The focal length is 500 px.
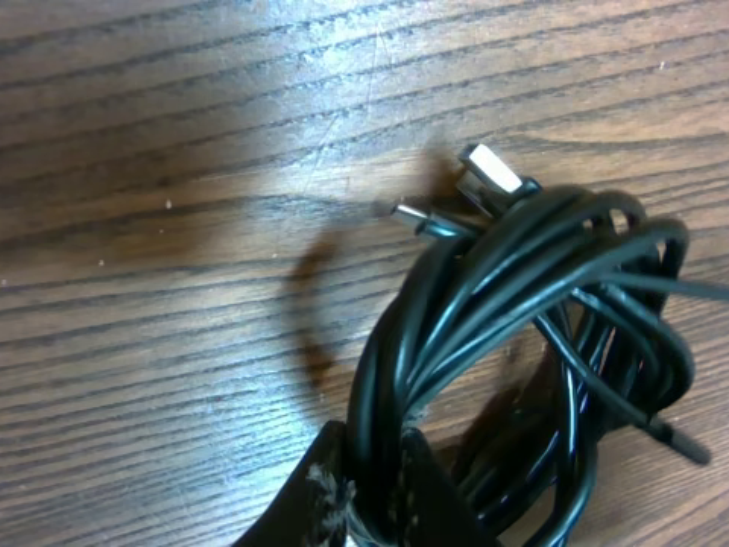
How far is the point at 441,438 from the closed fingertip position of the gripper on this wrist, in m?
0.07

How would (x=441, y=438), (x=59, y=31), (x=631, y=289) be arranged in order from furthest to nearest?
(x=441, y=438) → (x=631, y=289) → (x=59, y=31)

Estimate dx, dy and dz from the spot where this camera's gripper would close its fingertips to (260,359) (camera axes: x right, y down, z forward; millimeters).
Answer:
(-29, -12, 33)

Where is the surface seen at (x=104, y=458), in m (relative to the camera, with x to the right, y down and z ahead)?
(-0.065, 0.046, 0.125)

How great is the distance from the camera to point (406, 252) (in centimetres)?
13.0

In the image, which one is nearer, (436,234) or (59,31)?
(59,31)

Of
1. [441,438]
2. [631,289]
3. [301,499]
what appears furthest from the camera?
[441,438]

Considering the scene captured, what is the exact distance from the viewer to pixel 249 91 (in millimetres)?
107

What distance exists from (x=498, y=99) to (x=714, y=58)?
0.07 meters

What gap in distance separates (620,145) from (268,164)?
0.10m

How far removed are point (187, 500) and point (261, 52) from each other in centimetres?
11.7

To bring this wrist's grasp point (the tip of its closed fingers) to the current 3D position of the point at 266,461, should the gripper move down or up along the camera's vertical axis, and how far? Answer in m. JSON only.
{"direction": "down", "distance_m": 0.019}

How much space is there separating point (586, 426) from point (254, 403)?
0.321ft

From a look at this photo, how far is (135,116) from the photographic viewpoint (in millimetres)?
103

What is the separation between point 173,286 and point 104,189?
0.084ft

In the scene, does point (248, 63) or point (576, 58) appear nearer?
point (248, 63)

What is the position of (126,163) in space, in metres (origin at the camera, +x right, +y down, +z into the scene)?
(-0.050, -0.023, 0.105)

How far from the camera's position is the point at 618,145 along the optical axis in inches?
5.46

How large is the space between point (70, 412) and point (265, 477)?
0.175 ft

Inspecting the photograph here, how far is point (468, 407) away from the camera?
0.505 ft

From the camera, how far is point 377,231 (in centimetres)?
12.6

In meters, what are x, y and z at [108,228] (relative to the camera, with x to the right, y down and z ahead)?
(-0.055, -0.010, 0.108)

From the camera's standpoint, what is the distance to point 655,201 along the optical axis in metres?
0.15

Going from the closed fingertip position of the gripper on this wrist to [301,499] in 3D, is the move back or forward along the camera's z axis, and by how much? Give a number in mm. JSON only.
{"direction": "back", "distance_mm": 31}

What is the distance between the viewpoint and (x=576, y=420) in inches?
5.69

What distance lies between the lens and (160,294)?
116 mm

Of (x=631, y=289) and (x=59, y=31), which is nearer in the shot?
(x=59, y=31)
